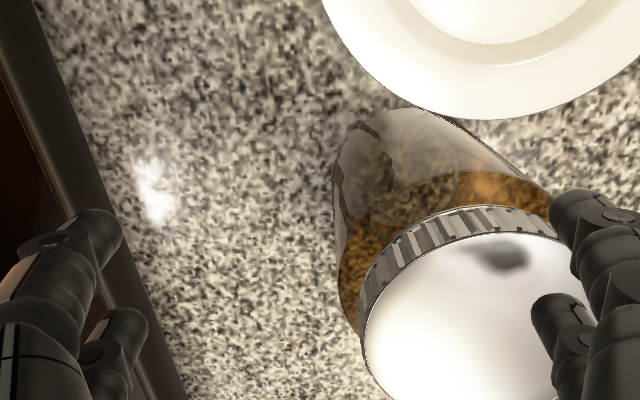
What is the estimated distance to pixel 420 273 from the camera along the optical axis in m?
0.154

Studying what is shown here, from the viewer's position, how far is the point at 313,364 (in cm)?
41.7

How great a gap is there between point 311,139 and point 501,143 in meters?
0.150

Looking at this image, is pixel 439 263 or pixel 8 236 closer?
pixel 439 263

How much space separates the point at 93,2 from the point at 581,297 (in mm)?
333

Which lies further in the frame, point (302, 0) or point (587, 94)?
point (587, 94)

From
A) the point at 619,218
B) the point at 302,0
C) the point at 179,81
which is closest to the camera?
the point at 619,218

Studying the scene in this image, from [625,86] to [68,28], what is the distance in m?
0.405

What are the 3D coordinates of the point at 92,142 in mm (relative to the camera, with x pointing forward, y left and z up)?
(319, 179, 45)

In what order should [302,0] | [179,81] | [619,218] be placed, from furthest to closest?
1. [179,81]
2. [302,0]
3. [619,218]

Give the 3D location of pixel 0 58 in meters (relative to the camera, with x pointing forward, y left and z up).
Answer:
(0.245, 0.194, 0.086)

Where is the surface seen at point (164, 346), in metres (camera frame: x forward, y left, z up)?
(0.393, 0.151, -0.142)

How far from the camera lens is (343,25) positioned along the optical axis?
267 mm

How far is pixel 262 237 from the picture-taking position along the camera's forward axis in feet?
1.163

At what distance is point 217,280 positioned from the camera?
37.3cm

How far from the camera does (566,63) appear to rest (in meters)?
0.279

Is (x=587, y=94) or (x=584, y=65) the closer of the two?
(x=584, y=65)

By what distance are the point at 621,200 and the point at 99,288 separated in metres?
0.388

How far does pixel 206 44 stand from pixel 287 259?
0.188 meters

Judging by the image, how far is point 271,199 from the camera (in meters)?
0.339

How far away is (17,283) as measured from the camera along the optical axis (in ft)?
0.274

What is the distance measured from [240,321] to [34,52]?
274 mm

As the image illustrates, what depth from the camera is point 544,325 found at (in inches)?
4.97
